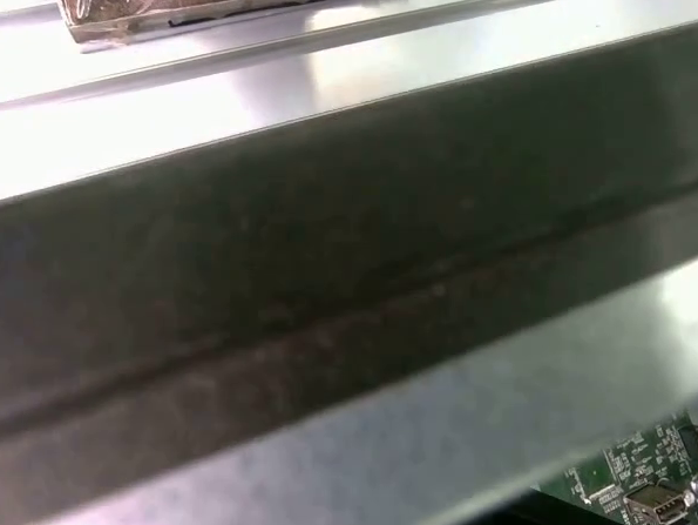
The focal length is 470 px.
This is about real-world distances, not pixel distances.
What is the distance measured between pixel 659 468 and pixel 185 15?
27.1cm

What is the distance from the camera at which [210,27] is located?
0.668 feet

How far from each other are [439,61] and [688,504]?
0.21 metres

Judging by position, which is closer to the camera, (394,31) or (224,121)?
(224,121)

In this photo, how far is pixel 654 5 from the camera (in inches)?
9.80

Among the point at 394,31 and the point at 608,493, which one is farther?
the point at 394,31

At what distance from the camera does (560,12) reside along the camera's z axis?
0.779ft

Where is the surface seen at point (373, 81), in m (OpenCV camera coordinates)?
(0.011, -0.082, 0.211)

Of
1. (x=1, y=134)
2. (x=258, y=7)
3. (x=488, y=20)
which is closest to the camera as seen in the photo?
(x=1, y=134)

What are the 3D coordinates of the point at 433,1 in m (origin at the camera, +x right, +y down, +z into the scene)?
(0.041, -0.127, 0.227)

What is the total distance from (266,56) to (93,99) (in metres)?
0.07

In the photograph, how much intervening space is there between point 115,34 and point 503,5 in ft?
0.60

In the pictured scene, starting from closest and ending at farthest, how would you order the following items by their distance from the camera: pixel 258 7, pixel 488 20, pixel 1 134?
pixel 1 134 < pixel 258 7 < pixel 488 20

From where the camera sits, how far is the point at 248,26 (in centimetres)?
20.7

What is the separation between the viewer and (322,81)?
207 millimetres

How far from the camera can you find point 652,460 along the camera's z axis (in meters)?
0.19

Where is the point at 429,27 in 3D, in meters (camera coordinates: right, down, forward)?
(0.039, -0.112, 0.223)

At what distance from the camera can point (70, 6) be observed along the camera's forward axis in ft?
0.61

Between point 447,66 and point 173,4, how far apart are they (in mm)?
124

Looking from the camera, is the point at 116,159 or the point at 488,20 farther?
the point at 488,20

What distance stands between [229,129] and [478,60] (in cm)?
12.2

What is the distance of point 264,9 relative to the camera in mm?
210

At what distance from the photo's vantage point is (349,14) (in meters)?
0.22
